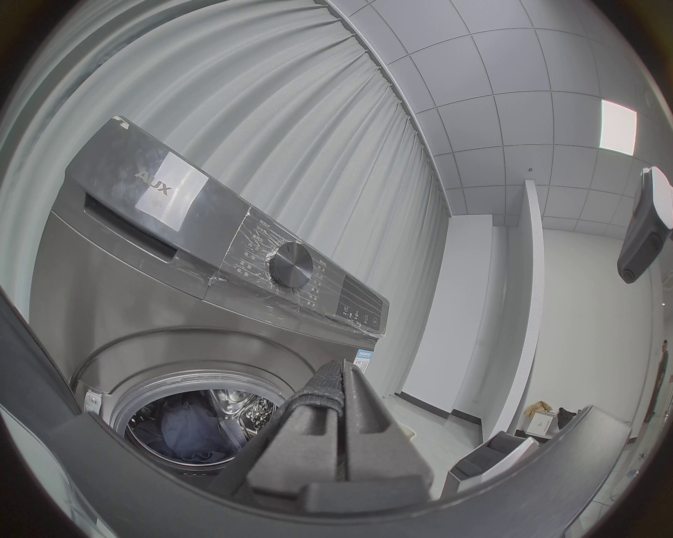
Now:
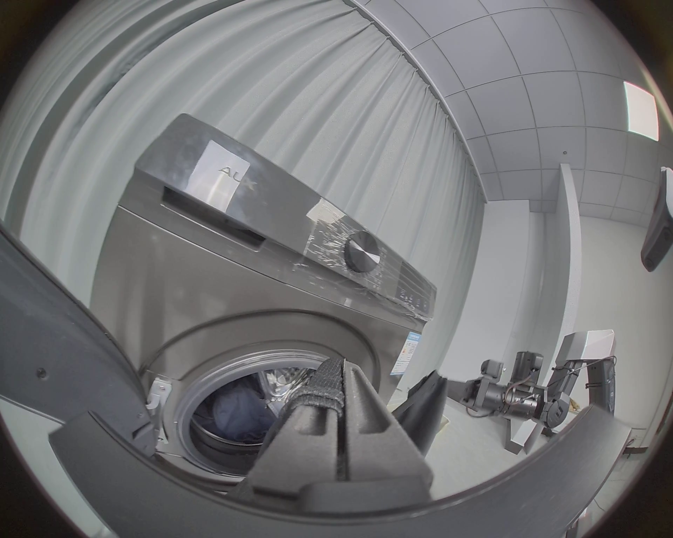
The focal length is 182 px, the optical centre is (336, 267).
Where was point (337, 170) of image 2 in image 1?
[298, 179]
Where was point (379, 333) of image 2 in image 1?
[320, 352]
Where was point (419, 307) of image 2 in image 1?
[366, 323]
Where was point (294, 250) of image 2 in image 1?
[207, 263]
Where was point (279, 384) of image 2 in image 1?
[231, 401]
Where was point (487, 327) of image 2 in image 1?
[452, 337]
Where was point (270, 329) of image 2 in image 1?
[190, 347]
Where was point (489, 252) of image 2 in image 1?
[453, 264]
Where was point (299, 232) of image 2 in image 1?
[215, 243]
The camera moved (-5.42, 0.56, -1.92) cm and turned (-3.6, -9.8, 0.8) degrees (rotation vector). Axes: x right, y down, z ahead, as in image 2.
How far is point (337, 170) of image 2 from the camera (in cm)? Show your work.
In image 1: (298, 179)
Lens distortion: too large to triangulate
Depth ≈ 82.7 cm
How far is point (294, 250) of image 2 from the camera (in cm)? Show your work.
In image 1: (207, 263)
Lens distortion: too large to triangulate
Depth ≈ 20.3 cm
